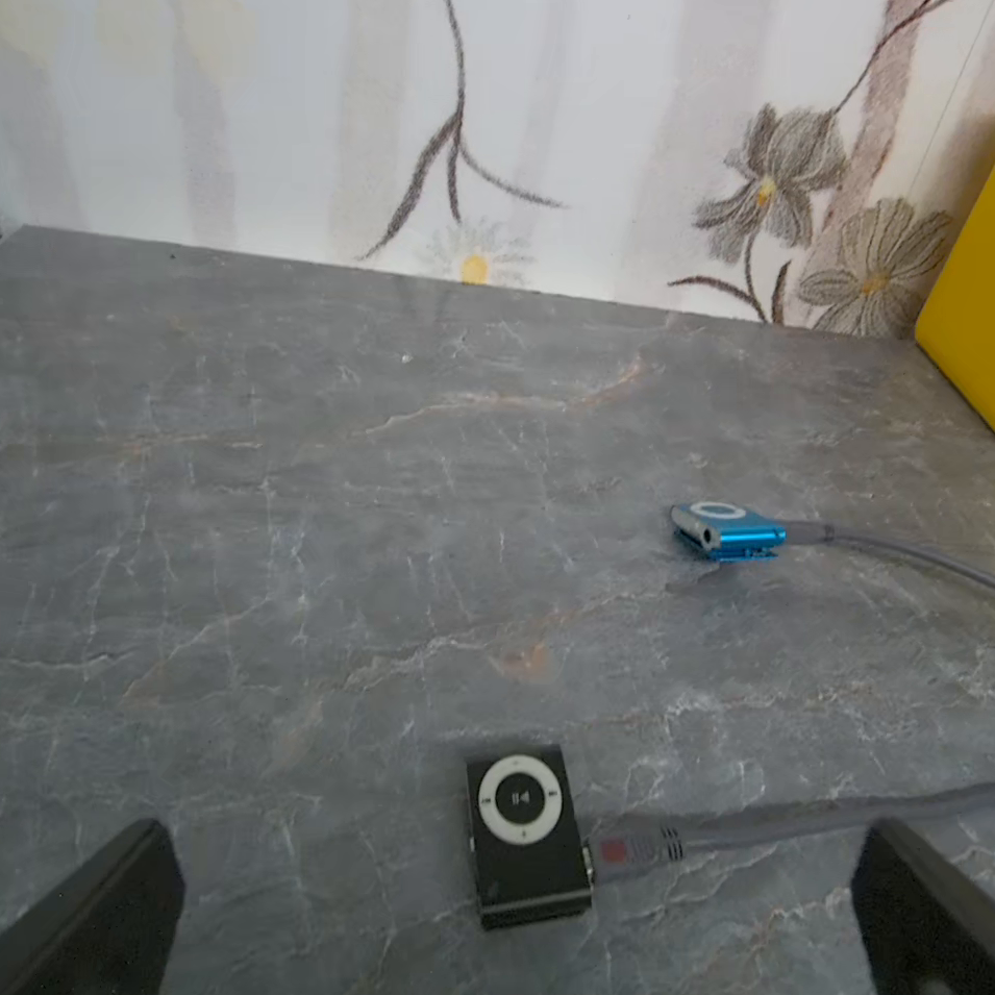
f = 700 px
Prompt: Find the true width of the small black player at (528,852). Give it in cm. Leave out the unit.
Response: 2.8

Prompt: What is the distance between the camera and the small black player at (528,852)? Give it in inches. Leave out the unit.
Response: 7.1

